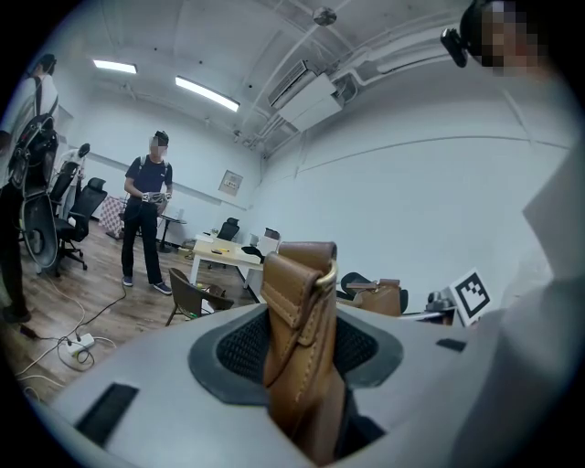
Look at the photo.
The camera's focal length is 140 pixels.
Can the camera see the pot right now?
nope
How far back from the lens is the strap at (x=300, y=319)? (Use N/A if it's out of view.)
approximately 0.2 ft
